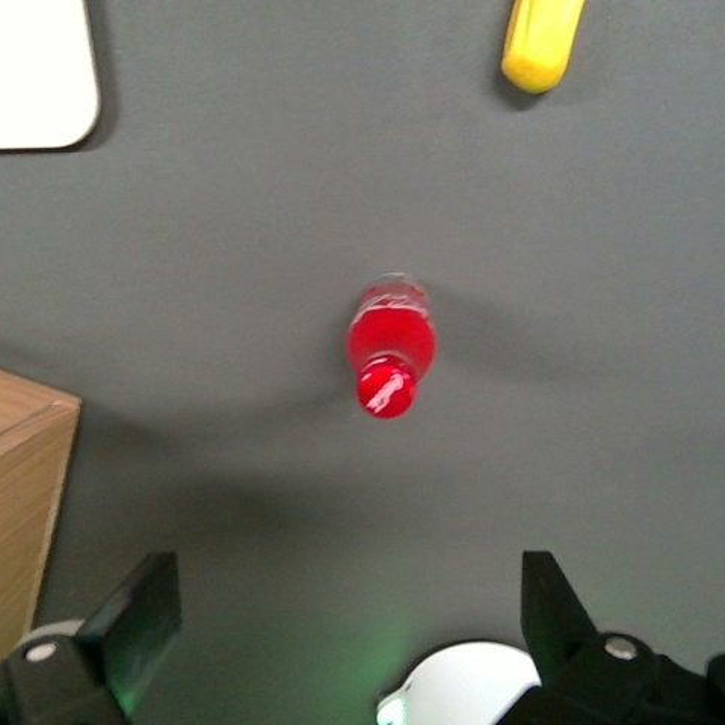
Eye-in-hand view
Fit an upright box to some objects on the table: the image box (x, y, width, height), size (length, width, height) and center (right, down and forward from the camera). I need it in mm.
1. red bottle: [347, 273, 88, 145]; [46, 42, 185]; [17, -24, 349] mm

